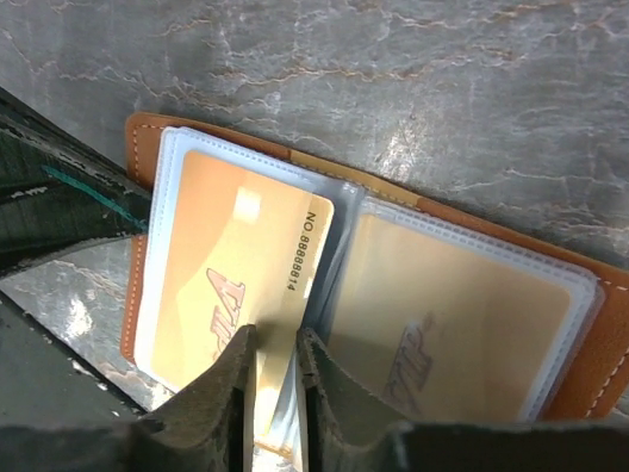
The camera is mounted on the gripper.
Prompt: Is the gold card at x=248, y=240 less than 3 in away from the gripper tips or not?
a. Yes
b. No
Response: a.

